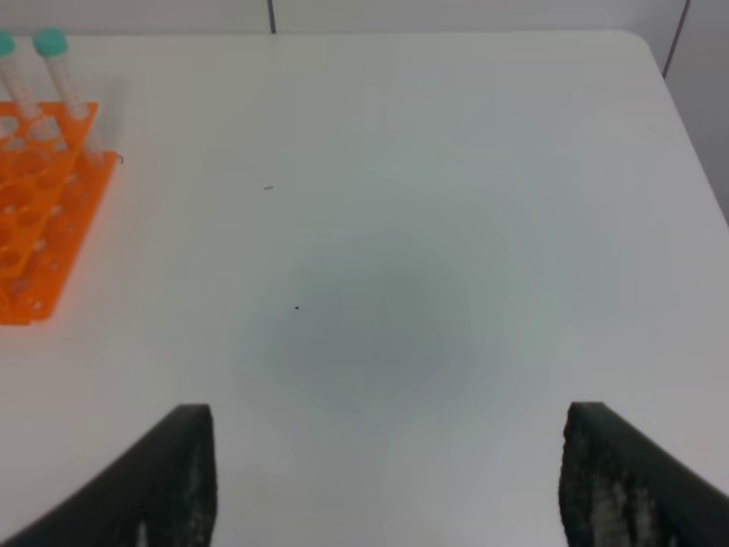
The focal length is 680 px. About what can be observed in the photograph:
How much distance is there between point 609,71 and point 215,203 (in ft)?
1.219

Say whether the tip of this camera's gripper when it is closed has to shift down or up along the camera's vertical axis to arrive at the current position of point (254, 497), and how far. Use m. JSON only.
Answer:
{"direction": "down", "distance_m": 0.088}

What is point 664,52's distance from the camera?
68.0 cm

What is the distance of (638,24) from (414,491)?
1.691 ft

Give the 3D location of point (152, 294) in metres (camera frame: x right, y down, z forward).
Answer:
(-0.143, 0.012, 0.467)

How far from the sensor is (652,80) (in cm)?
61.2

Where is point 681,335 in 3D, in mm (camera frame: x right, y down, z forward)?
(200, 36, 434)

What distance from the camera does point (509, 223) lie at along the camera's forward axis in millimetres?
503

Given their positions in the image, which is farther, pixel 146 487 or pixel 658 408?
pixel 658 408

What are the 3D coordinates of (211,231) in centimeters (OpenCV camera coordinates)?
(-11.1, -3.4, 50.5)

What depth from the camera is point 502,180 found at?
53.3cm

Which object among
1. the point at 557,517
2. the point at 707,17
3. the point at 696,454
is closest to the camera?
the point at 696,454

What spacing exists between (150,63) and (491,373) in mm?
446

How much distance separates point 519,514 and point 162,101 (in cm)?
45.5

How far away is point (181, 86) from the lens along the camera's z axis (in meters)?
0.627

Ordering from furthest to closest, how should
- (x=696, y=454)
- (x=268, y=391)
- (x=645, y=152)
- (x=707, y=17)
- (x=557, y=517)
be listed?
(x=707, y=17) → (x=645, y=152) → (x=268, y=391) → (x=557, y=517) → (x=696, y=454)

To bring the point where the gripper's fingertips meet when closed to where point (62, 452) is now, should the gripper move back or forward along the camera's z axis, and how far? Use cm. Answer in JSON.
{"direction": "back", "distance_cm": 2.2}

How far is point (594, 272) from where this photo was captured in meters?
0.470

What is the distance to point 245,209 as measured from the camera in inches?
20.46

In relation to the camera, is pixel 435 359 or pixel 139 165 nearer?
pixel 435 359

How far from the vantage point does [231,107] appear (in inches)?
23.78

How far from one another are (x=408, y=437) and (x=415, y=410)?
0.017 meters

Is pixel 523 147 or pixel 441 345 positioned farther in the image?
pixel 523 147

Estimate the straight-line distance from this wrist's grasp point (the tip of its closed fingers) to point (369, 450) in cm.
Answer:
27.8

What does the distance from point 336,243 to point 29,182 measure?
20.8 cm

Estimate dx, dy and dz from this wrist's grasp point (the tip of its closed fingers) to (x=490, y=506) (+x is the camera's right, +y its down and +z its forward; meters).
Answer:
(0.063, 0.091, 0.247)

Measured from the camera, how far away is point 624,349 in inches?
16.89
